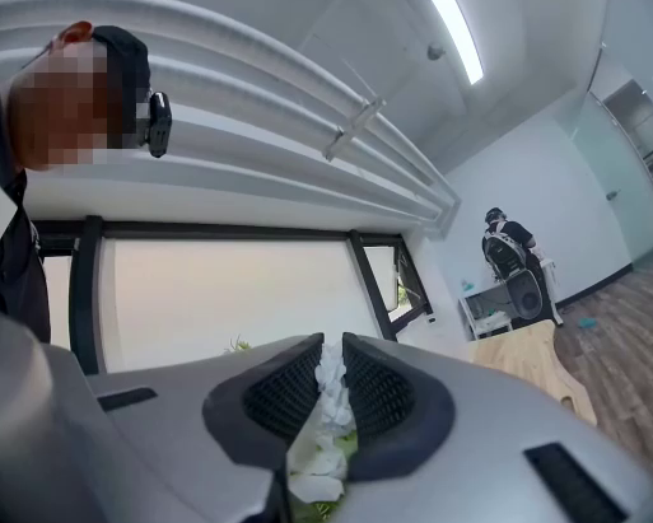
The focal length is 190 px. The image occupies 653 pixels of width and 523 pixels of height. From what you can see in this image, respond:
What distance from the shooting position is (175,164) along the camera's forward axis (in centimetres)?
63.1

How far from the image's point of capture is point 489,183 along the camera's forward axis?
203.1 cm

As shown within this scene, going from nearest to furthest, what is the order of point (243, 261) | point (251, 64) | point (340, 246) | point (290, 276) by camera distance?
point (251, 64)
point (243, 261)
point (290, 276)
point (340, 246)

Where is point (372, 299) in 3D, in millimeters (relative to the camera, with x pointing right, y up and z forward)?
(362, -309, 1513)

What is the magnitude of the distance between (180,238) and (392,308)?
182.9 centimetres

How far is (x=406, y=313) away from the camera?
1.725m

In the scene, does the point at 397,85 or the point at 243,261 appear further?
the point at 397,85

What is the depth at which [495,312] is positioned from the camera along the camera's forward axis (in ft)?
5.700

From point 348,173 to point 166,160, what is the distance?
103.7cm

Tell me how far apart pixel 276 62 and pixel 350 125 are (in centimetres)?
44.6

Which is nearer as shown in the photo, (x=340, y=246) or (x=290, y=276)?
(x=290, y=276)

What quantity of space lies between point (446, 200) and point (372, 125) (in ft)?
6.339

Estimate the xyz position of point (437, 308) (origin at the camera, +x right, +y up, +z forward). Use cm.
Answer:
(119.5, -53.8, 191.9)

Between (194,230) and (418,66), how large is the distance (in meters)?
2.634

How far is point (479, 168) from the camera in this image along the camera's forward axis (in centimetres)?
209.0

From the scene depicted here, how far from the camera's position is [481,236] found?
2.196 meters

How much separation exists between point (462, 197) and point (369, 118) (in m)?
2.406

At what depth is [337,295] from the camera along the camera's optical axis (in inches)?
54.80

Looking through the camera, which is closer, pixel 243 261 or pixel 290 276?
pixel 243 261

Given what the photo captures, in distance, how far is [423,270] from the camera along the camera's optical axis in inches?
79.49

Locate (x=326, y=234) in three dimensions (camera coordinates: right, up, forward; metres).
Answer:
(-0.001, 0.203, 1.456)

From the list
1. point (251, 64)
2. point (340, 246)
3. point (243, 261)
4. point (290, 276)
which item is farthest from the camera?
point (340, 246)

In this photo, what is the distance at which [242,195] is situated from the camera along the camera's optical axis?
78.9cm
